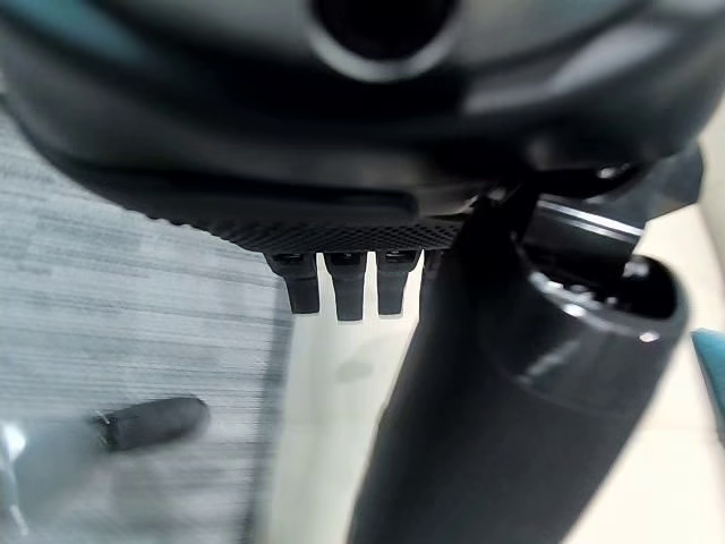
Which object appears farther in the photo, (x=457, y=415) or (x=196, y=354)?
(x=196, y=354)

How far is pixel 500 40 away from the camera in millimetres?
40

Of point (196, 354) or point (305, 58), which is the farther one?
point (196, 354)

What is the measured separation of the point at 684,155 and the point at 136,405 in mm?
683

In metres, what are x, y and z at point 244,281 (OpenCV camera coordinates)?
(-0.252, -0.007, 0.641)

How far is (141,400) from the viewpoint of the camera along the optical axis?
54.6 centimetres

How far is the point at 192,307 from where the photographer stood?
1.980 ft

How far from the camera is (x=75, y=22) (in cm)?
3.9

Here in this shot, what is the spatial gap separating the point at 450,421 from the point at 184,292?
648mm

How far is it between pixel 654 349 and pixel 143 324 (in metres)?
0.681

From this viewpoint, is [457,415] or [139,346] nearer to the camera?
[457,415]

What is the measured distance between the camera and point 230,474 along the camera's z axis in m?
0.560

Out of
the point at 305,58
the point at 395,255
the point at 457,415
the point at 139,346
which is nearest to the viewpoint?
the point at 305,58

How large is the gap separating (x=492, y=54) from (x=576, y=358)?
1.69 inches

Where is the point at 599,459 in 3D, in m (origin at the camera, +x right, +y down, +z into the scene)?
(0.039, 0.031, 0.060)

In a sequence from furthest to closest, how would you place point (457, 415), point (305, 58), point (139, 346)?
point (139, 346)
point (457, 415)
point (305, 58)

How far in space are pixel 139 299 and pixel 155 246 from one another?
98mm

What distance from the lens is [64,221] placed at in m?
0.565

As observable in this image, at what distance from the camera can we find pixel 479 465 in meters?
0.066

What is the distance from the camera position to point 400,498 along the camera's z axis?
8.1 cm

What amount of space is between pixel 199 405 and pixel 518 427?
62.8cm

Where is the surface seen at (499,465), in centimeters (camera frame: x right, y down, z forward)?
(2.3, 3.4, 6.5)

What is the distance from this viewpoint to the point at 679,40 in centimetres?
3.9
